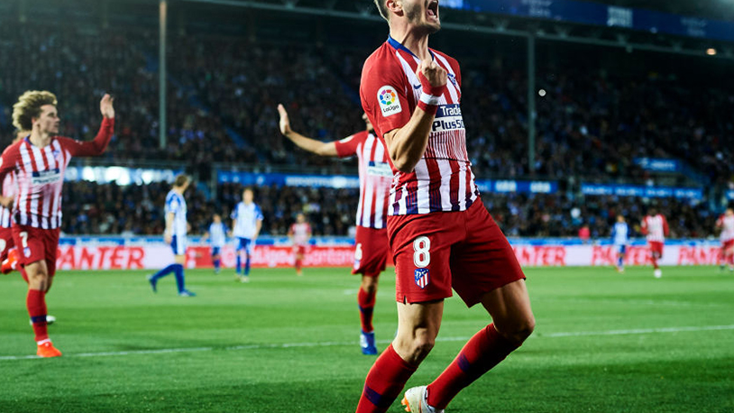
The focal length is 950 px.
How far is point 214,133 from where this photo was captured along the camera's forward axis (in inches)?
1419

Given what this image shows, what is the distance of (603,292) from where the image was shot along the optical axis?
60.6 ft

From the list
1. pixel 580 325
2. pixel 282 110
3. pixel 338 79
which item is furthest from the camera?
pixel 338 79

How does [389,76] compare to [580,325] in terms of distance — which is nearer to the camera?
[389,76]

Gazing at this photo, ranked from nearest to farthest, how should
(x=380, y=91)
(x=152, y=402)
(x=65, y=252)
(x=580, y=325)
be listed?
1. (x=380, y=91)
2. (x=152, y=402)
3. (x=580, y=325)
4. (x=65, y=252)

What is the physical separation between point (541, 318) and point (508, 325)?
27.8ft

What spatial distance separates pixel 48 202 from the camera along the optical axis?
8777 mm

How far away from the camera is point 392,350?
4185mm

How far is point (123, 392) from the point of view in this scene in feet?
20.9

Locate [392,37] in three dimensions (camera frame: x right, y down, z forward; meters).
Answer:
(0.12, -0.78, 4.42)

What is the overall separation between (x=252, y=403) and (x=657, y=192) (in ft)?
122

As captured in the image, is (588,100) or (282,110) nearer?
(282,110)

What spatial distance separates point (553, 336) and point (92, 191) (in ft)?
73.9

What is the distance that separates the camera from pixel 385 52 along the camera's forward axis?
4.31 m

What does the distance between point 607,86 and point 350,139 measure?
43.9 m

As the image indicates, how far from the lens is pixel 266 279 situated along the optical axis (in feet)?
76.1

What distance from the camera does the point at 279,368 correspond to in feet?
25.0

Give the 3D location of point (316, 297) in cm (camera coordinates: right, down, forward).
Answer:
(-89, 159, 1669)

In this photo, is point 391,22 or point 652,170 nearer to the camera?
point 391,22

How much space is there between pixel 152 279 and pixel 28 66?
22114mm

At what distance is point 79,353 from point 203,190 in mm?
24253

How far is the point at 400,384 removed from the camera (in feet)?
13.6

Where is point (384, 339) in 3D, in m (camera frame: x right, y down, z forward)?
(0.18, 1.40, 10.04)
